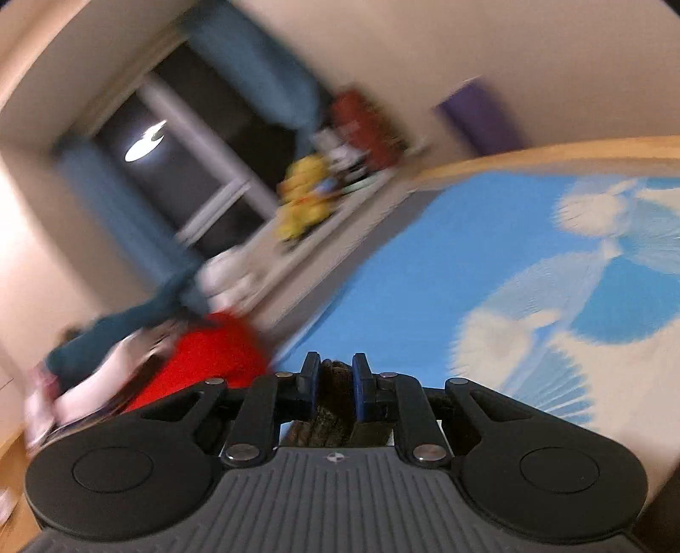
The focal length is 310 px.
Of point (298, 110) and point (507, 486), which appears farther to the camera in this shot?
point (298, 110)

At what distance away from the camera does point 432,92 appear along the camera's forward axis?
3.533 feet

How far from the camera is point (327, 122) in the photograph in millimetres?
1515

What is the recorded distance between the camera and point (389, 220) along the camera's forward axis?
1127 mm

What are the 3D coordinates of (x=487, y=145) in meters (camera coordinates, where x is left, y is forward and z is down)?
(-0.526, 0.942, -0.491)

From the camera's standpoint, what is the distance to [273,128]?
187.6 centimetres

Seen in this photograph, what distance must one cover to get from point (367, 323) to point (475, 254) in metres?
0.281

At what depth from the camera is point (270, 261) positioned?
5.036ft

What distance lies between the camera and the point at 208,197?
1932 millimetres

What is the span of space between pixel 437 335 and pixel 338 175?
106.7cm

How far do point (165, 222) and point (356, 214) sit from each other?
1.419m

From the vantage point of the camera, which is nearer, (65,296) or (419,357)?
(419,357)

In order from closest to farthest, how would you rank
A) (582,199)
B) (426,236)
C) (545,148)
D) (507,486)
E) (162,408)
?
(507,486) < (162,408) < (582,199) < (545,148) < (426,236)

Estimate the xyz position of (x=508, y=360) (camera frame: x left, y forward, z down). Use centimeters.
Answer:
(-21.9, 35.6, 9.4)

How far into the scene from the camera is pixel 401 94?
113.1 cm

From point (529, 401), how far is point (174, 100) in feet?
7.809

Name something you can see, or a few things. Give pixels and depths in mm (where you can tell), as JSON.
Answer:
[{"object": "bed cover", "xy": [425, 277], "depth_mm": 665}, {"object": "yellow toy", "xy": [306, 204], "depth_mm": 1382}, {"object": "window", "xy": [187, 153]}]

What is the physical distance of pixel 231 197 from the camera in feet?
6.404
